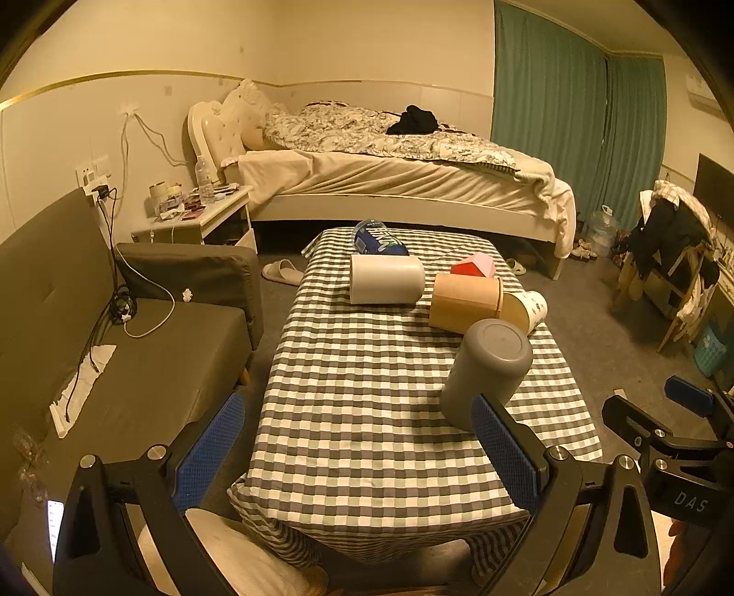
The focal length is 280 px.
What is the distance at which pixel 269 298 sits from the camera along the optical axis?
1.25m

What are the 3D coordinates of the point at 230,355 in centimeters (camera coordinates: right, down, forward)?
(-32.5, 11.0, 67.3)

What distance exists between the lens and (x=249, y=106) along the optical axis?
147.1 cm

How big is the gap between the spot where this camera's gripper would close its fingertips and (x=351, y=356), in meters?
0.21

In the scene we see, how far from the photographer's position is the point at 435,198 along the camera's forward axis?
4.181 ft

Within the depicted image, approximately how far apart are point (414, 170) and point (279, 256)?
2.881ft

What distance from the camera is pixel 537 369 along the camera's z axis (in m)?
0.32

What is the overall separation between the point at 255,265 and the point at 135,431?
53.3 centimetres

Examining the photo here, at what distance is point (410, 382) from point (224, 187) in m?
1.19

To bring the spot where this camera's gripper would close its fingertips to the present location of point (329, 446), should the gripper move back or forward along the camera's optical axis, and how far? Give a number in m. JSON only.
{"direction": "forward", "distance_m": 0.118}

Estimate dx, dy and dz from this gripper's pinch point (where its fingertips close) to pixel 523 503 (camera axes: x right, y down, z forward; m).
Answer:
(0.050, 0.022, -0.072)

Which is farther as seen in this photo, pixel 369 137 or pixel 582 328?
pixel 369 137

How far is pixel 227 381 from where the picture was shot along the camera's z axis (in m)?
0.66

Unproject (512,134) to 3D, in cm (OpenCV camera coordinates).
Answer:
(161.5, -185.0, 215.3)

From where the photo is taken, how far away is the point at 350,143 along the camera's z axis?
129.1 cm

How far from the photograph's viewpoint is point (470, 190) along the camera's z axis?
48.43 inches

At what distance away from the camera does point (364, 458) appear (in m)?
0.24

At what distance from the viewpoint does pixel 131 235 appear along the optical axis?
859 millimetres

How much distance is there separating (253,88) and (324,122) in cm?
71.5

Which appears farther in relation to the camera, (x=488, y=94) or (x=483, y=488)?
(x=488, y=94)

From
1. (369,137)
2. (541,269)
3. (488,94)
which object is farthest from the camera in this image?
(488,94)

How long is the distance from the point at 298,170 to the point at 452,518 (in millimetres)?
1429

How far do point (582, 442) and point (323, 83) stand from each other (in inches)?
119.32

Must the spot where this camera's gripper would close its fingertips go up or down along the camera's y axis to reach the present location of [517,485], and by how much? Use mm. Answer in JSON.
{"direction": "down", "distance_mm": 19}

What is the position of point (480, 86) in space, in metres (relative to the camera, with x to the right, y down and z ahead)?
(1.220, -2.220, 1.892)

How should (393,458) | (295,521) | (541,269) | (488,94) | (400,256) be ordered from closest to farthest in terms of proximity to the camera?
(295,521) < (393,458) < (400,256) < (541,269) < (488,94)

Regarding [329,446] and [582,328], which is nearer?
[329,446]
